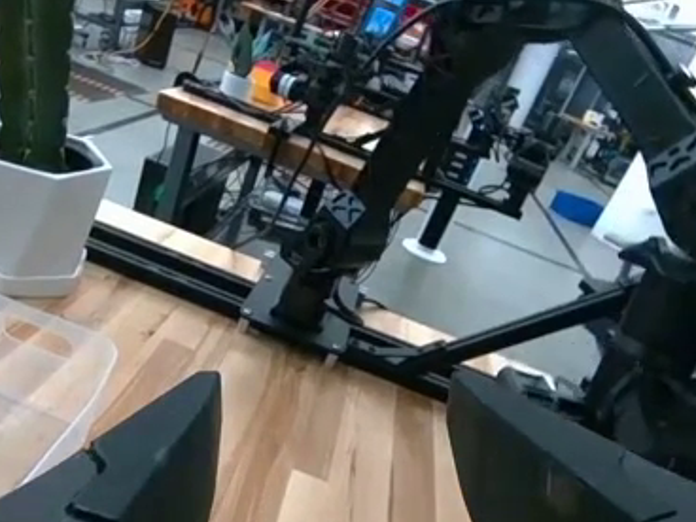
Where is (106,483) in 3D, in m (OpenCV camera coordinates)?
(-0.026, 0.024, 0.063)

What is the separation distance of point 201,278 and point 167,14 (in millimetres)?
4913

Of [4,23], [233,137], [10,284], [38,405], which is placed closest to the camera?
[38,405]

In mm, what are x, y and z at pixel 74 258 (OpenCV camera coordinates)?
(-286, -3, 616)

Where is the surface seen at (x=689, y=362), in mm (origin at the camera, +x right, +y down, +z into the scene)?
(252, 76, 474)

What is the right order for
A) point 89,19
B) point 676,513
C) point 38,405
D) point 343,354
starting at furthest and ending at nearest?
point 89,19 > point 343,354 > point 38,405 > point 676,513

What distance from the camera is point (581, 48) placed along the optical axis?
50.5 cm

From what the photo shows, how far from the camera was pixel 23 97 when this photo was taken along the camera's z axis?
21.22 inches

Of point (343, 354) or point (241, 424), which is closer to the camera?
point (241, 424)

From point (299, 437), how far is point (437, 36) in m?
0.374

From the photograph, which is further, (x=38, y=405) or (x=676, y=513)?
(x=38, y=405)

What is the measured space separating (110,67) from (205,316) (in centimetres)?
512.9

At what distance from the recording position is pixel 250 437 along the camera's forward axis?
535 millimetres

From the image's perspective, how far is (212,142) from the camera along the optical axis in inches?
82.08

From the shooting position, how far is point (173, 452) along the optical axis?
0.236 feet

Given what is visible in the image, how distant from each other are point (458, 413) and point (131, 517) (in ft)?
0.196

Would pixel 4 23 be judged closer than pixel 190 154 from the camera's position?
Yes

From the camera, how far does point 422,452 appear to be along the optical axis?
61.4cm

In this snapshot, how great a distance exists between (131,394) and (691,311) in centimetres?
45.4

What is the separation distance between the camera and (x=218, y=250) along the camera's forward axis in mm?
841

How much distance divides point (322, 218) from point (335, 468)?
0.885 feet

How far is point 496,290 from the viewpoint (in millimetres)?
3574

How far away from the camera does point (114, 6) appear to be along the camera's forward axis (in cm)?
503.4
